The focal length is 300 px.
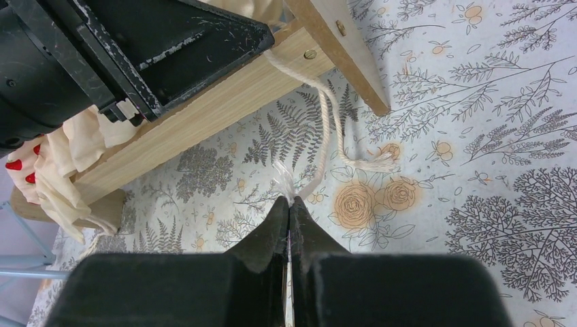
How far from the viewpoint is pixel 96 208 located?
1.569ft

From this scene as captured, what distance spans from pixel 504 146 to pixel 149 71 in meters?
0.243

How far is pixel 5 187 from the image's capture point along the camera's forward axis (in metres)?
0.640

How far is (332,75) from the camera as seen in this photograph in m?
0.334

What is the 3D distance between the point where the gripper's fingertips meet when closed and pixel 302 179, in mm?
165

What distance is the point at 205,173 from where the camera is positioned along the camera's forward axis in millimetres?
414

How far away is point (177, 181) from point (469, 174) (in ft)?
1.260

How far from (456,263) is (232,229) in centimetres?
33.6

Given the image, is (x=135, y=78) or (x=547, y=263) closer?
(x=135, y=78)

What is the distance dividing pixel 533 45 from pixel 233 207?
1.069ft

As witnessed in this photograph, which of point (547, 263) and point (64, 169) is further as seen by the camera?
point (64, 169)

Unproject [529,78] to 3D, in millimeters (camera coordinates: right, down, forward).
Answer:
(179, -67, 220)

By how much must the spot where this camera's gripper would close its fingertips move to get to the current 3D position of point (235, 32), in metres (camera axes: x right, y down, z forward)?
(-0.031, -0.095, 0.018)

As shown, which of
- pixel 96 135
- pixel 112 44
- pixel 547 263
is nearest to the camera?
pixel 112 44

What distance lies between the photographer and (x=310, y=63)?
230 millimetres

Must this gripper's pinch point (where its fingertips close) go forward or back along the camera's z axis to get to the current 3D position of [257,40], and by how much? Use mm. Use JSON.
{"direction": "forward", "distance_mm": 24}

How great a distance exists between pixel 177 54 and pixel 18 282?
30.71 inches

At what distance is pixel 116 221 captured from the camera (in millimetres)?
509

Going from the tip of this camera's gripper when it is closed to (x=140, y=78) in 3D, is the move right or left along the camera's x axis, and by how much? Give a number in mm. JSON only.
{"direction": "left", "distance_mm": 75}

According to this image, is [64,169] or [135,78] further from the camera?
[64,169]

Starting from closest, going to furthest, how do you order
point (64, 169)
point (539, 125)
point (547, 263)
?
1. point (547, 263)
2. point (539, 125)
3. point (64, 169)

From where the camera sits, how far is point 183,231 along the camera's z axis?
404 mm

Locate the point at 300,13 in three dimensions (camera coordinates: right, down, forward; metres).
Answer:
(0.005, -0.090, 0.173)

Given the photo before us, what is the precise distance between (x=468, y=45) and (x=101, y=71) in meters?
0.279

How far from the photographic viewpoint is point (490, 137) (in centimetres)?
22.3

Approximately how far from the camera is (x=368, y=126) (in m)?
0.287

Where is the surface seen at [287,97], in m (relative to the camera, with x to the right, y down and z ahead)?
(-0.005, -0.086, 0.365)
